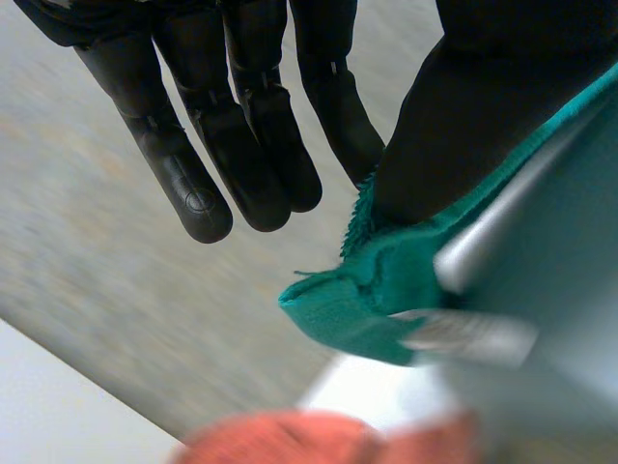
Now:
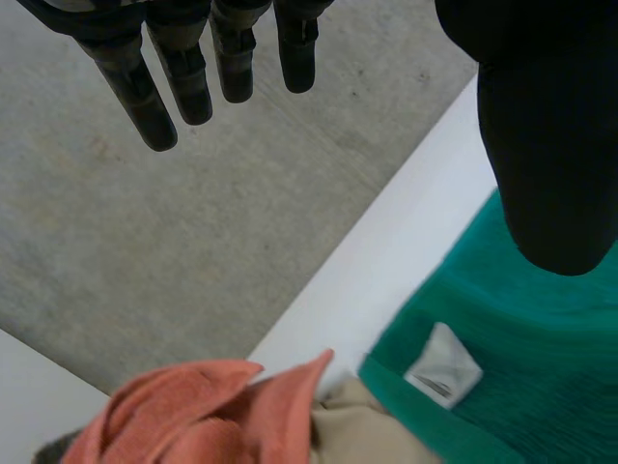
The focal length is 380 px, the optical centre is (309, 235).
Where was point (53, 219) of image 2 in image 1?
[102, 231]
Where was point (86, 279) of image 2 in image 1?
[136, 297]
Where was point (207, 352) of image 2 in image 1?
[268, 379]
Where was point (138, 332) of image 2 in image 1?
[192, 355]
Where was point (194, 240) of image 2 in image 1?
[253, 251]
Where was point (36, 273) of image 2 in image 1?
[84, 289]
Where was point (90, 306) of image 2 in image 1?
[140, 327]
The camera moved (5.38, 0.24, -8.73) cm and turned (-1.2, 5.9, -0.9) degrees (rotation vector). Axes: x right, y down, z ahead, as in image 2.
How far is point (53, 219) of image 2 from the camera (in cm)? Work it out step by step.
Same point in image 1: (102, 231)
Lens distortion: small
Without the rotation = (102, 231) rotated by (1.2, -5.9, 0.9) degrees = (48, 219)
Parallax in x = 48 - 53 = -5 px, too small to triangulate
Estimated depth ≈ 59.8 cm
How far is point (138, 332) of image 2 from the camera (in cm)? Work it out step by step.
Same point in image 1: (192, 355)
Lens distortion: small
Without the rotation = (192, 355) rotated by (1.2, -5.9, 0.9) degrees = (147, 349)
Parallax in y = 349 - 332 = 17 px
Pixels from centre = 349 - 235 = 114 px
Depth = (focal length · move down - pixels from centre · move ahead) / parallax = (380 · 0.24 - 114 · (-8.73)) / 17 = (91.2 - (-995.22)) / 17 = 1086.42 / 17 = 63.9 cm
